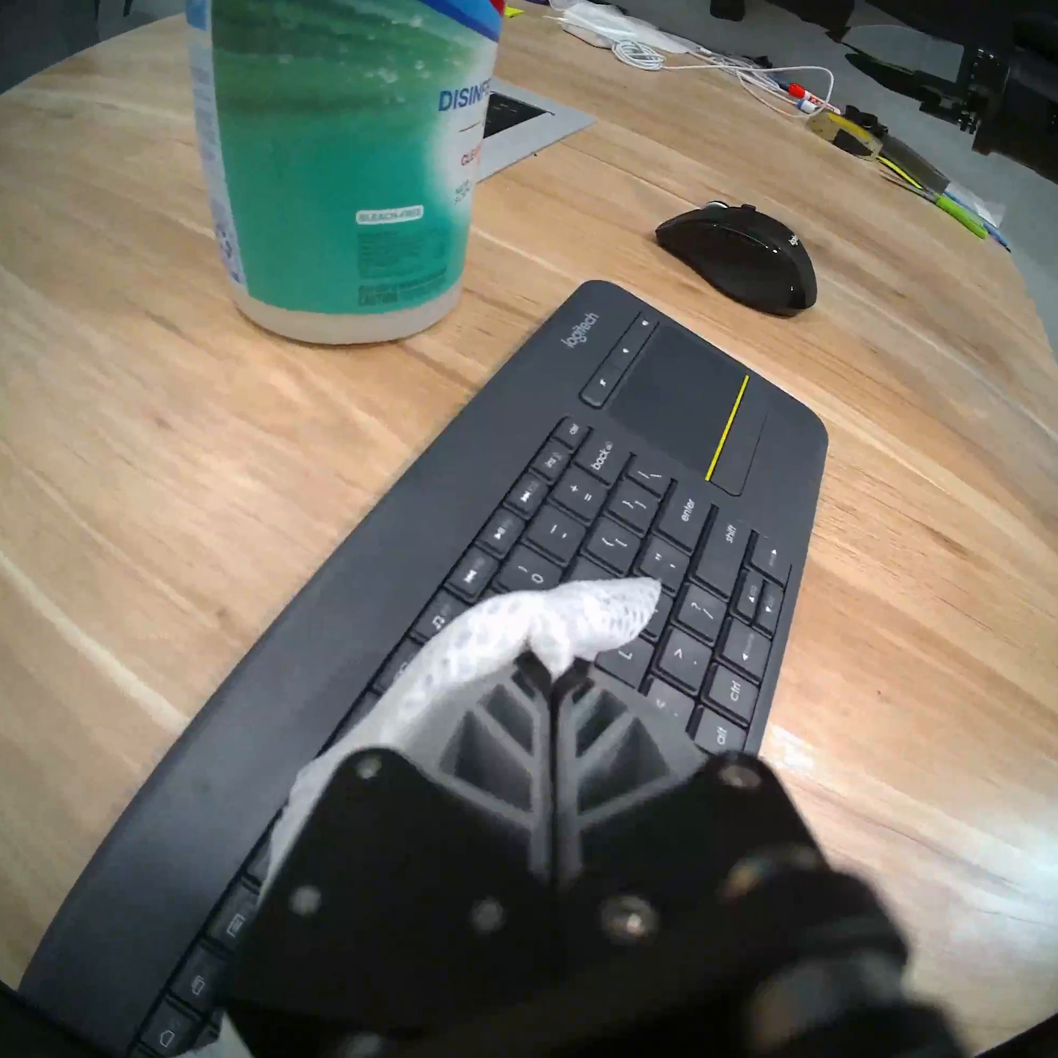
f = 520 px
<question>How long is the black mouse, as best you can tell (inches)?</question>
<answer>3.8 inches</answer>
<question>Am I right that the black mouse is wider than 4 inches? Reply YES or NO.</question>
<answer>NO</answer>
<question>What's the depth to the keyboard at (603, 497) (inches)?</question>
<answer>7.0 inches</answer>
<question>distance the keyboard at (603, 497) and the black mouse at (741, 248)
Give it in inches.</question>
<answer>8.2 inches</answer>
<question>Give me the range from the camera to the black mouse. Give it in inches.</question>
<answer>11.3 inches</answer>
